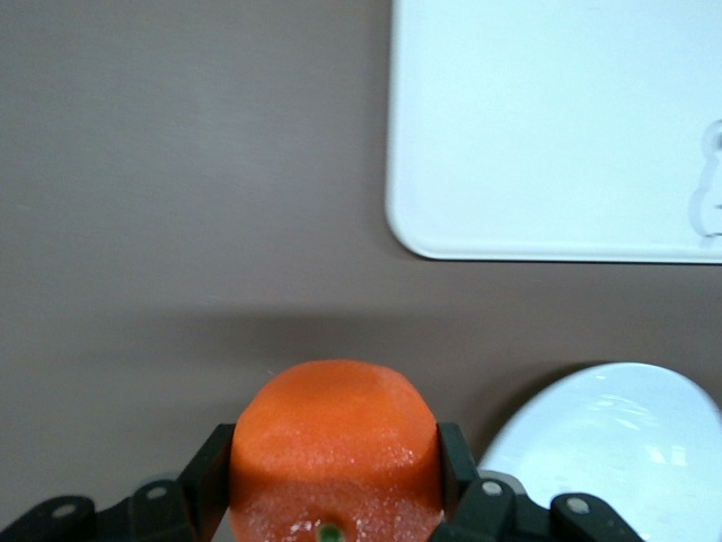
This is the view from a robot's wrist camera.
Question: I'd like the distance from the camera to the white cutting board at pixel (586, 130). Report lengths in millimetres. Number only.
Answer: 296

